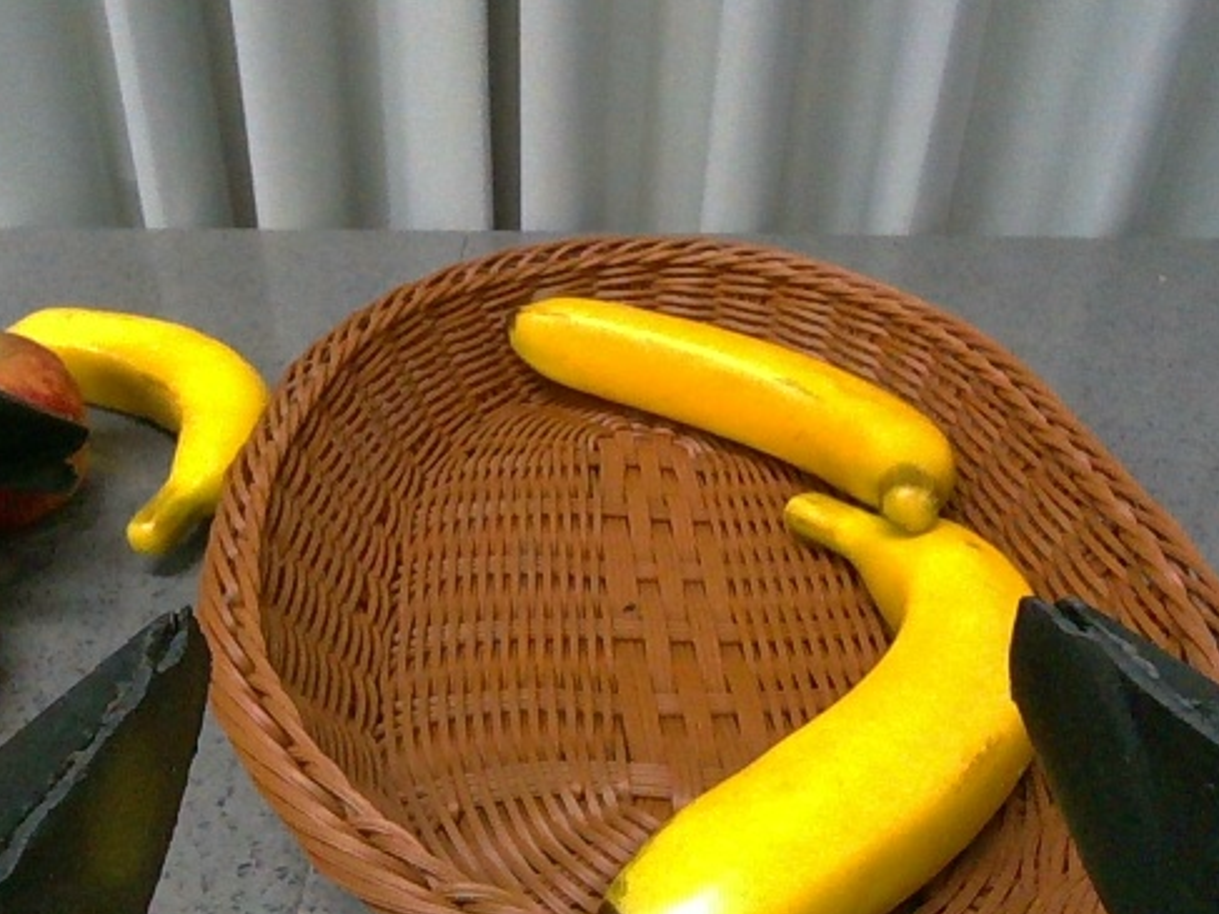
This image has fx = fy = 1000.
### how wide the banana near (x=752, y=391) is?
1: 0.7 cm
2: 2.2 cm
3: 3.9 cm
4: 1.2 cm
3

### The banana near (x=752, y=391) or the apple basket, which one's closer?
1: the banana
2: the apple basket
2

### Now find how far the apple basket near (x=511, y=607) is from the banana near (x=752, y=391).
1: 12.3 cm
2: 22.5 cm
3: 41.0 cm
1

